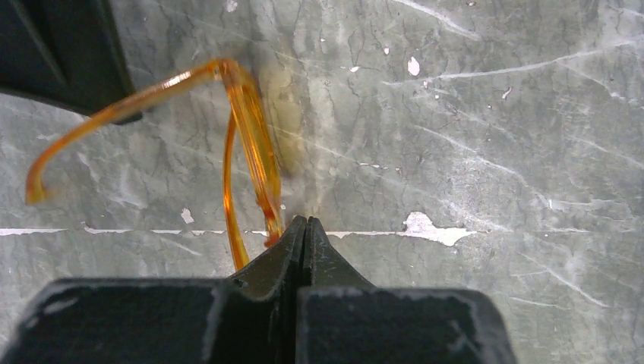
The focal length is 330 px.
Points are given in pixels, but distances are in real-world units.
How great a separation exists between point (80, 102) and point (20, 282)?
0.134 meters

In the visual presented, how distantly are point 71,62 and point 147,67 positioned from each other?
0.045 metres

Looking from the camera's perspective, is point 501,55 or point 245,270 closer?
point 245,270

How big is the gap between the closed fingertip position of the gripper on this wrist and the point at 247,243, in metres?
0.048

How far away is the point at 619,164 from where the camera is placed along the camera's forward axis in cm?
15.9

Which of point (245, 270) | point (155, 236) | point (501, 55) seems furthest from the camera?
point (155, 236)

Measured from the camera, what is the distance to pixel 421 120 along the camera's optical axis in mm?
163

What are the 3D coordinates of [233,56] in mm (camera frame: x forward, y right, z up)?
(165, -44, 64)

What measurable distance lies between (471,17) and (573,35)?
48 mm

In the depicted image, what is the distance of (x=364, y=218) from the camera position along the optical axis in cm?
17.3

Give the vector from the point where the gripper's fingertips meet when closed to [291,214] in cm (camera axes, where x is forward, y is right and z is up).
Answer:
(2.6, -1.0, 0.1)

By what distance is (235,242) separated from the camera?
17.8 cm

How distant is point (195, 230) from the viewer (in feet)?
0.595

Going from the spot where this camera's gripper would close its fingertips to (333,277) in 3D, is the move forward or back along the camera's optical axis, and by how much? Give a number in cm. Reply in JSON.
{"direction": "back", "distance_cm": 7.0}

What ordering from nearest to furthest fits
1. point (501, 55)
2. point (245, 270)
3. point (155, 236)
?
point (245, 270)
point (501, 55)
point (155, 236)

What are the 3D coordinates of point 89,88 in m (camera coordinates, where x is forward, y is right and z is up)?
(0.137, -0.098, 0.040)

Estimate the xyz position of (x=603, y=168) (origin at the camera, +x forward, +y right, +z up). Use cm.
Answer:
(16.0, 13.9, 0.8)

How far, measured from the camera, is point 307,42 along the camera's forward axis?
0.161 m

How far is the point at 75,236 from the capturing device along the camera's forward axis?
0.615 ft

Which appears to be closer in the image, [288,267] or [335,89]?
[288,267]

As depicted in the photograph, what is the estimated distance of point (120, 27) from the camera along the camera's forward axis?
167 mm

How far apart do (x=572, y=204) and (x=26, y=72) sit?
24.5 centimetres

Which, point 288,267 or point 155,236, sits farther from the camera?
point 155,236

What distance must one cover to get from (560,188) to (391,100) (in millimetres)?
96

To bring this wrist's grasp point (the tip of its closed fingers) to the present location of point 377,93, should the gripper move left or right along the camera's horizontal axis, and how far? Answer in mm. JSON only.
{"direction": "right", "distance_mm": 34}

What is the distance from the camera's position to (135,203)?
0.595ft

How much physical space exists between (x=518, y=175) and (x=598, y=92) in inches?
2.06
